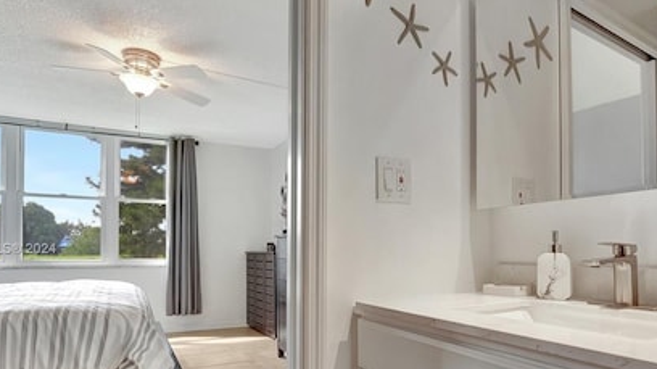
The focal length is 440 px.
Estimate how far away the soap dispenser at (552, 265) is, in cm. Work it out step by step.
Edges: (554, 230), (554, 300)
Physical size ≈ 21.1 cm
Apparent size = 300 - 230 = 70 px
Depth = focal length · physical size / apparent size = 440 · 21.1 / 70 = 132.6 cm
